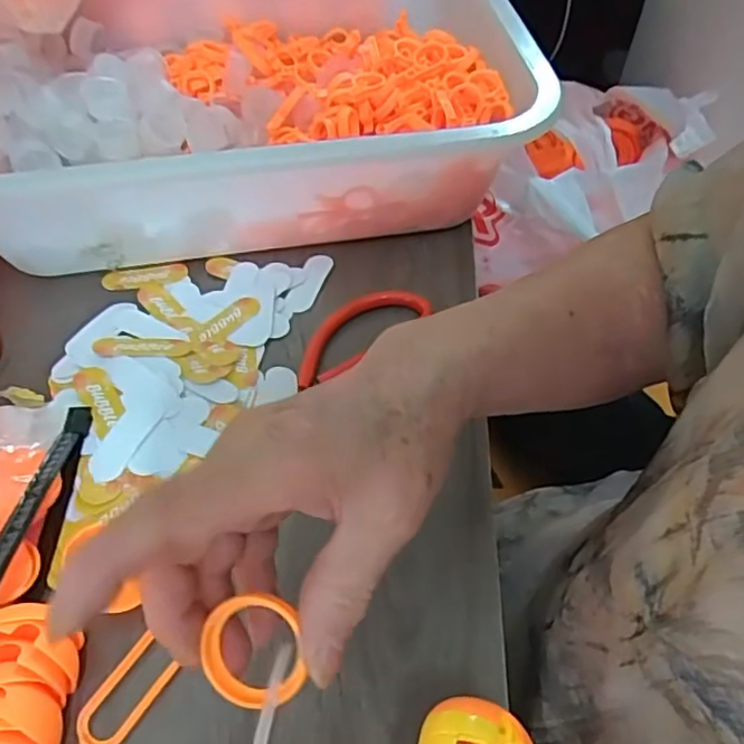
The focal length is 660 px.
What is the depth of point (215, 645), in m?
0.204
